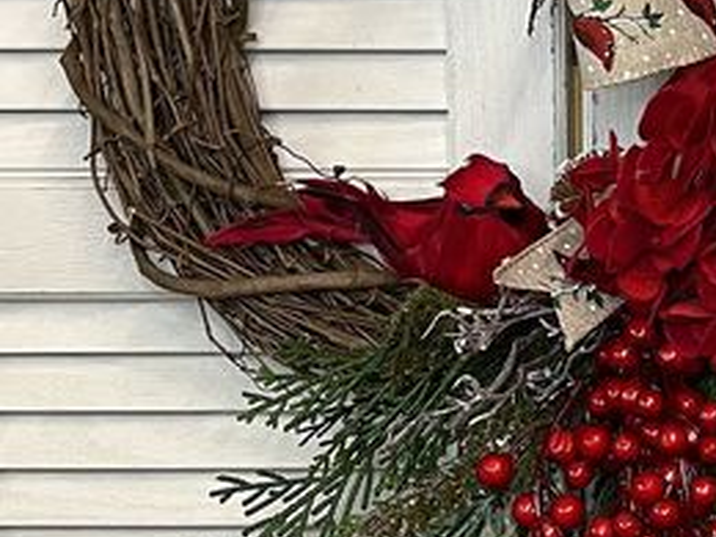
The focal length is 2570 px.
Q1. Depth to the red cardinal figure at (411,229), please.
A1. Maybe 1.53 meters.

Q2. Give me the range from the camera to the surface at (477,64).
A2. 1.60 meters or so.

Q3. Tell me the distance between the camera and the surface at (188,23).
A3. Estimated at 1.56 meters.

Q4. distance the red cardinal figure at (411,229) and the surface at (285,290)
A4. About 0.08 meters, straight-line.

